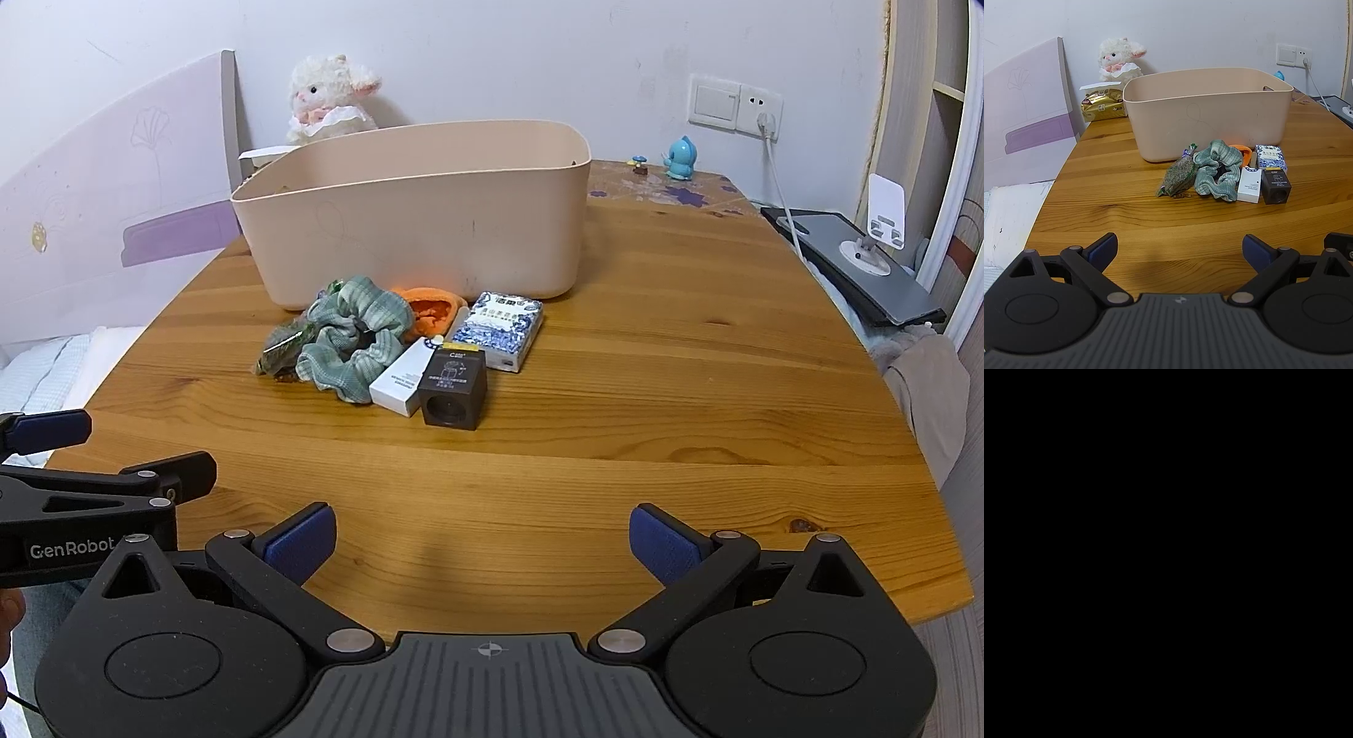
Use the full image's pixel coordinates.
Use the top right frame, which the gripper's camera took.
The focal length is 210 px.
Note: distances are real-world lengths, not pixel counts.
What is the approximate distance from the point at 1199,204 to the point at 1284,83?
0.286 meters

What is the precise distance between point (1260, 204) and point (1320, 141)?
0.270 m

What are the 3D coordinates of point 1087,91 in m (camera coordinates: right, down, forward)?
(-0.243, -0.275, 0.553)

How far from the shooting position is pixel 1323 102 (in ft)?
2.076

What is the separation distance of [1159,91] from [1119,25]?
1.273 feet

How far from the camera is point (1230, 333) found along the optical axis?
0.143 ft

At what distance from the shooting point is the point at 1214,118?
1.014 ft

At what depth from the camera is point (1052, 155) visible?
768 mm

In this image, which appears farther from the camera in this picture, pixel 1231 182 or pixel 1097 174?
pixel 1097 174

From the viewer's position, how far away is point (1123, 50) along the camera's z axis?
557 mm

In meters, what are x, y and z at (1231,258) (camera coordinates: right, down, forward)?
(0.071, 0.085, 0.224)

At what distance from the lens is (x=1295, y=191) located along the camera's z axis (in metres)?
0.284

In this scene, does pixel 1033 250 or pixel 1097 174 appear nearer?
pixel 1033 250

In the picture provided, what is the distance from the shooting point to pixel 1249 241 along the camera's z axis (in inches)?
5.07

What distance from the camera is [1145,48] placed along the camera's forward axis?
1.871 feet

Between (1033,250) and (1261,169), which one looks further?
(1261,169)

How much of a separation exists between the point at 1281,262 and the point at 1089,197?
1.027 ft
